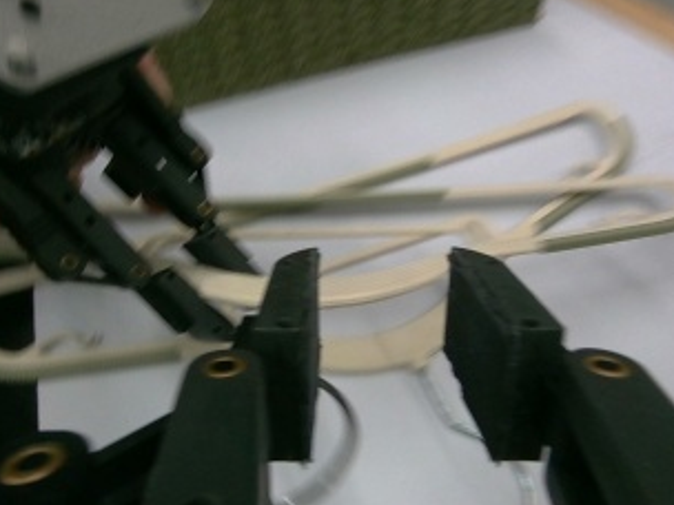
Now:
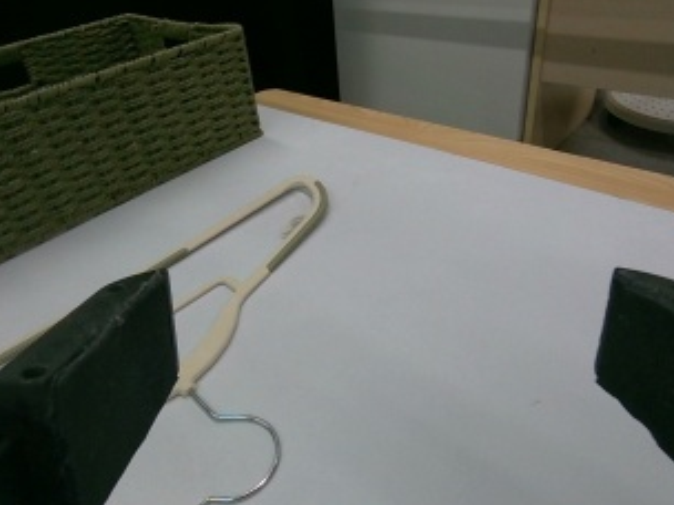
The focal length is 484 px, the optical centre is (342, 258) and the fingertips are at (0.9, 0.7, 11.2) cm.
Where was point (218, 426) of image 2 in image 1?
[449, 432]
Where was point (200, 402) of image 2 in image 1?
[430, 393]
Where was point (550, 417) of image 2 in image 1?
out of view
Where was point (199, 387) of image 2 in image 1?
[432, 370]
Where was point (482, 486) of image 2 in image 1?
out of view
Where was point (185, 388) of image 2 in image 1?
[419, 360]
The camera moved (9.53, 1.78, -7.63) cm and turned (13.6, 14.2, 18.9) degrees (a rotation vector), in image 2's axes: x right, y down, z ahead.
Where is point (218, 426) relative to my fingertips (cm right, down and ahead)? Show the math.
Match in image 1: (449, 432)
Lens distortion: small
Without the rotation = (449, 432) rotated by (-13.6, -14.2, -18.9) degrees = (408, 535)
Parallax in x = 408 − 218 = 190 px
Pixels from centre = 408 − 342 = 66 px
Depth = (focal length × move right − pixels from centre × move ahead) / parallax = (484 × 9.53 − 66 × (-7.63)) / 190 = (4612.52 − (-503.58)) / 190 = 5116.1 / 190 = 26.9 cm
Right of the camera = (x − centre x) × depth / focal length = (218 − 342) × 26.9 / 484 = -6.9 cm
Down from the camera = (y − centre y) × depth / focal length = (426 − 258) × 26.9 / 484 = 9.3 cm
Offset = (right, down, depth) − fingertips = (-6.9, 9.3, 26.9) − (0.9, 0.7, 11.2) = (-7.8, 8.6, 15.7) cm
Between the fingers? no
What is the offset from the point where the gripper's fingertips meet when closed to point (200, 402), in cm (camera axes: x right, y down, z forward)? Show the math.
Match in image 1: (430, 393)
Lens distortion: small
Without the rotation = (430, 393) rotated by (-13.6, -14.2, -18.9) degrees = (374, 501)
Parallax in x = 374 − 200 = 174 px
Pixels from centre = 374 − 342 = 32 px
Depth = (focal length × move right − pixels from centre × move ahead) / parallax = (484 × 9.53 − 32 × (-7.63)) / 174 = (4612.52 − (-244.16)) / 174 = 4856.68 / 174 = 27.9 cm
Right of the camera = (x − centre x) × depth / focal length = (200 − 342) × 27.9 / 484 = -8.2 cm
Down from the camera = (y − centre y) × depth / focal length = (402 − 258) × 27.9 / 484 = 8.3 cm
Offset = (right, down, depth) − fingertips = (-8.2, 8.3, 27.9) − (0.9, 0.7, 11.2) = (-9.1, 7.6, 16.7) cm
Between the fingers? no
